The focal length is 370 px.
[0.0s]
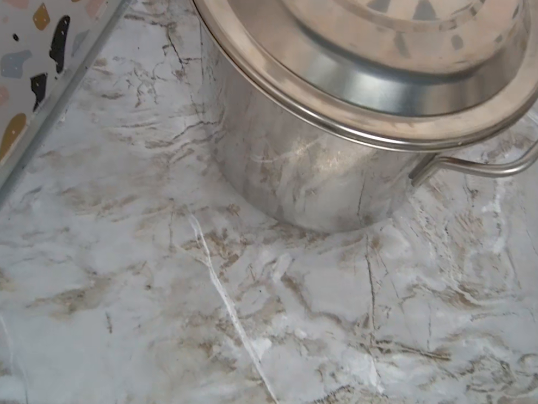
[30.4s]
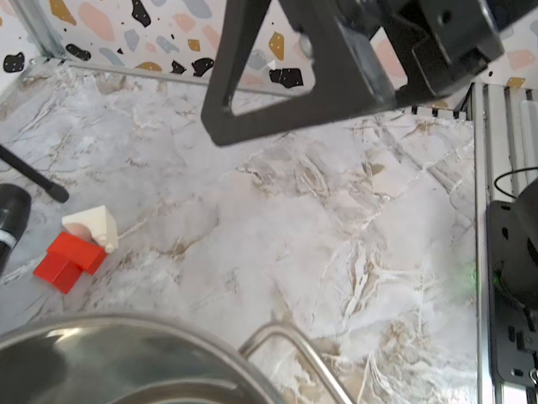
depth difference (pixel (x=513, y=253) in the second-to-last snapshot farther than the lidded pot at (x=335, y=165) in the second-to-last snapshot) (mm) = 130
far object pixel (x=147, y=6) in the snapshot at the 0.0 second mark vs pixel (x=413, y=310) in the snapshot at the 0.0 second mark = pixel (x=147, y=6) in the snapshot at the 0.0 second mark
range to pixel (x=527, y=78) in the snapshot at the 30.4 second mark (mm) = 538
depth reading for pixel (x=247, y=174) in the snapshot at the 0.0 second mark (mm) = 334
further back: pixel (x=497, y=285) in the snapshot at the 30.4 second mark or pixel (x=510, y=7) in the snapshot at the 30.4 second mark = pixel (x=497, y=285) in the snapshot at the 30.4 second mark
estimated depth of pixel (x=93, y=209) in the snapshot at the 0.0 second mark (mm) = 353
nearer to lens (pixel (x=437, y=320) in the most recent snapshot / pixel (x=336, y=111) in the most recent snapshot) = pixel (x=336, y=111) in the most recent snapshot
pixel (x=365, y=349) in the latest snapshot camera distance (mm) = 344
